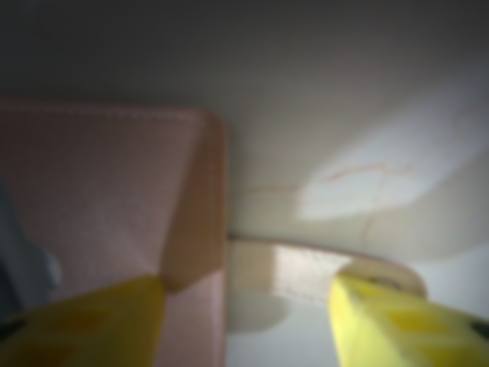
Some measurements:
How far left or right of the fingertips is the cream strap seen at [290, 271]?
Right 0.014m.
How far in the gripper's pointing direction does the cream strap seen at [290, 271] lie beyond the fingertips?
0.005m.
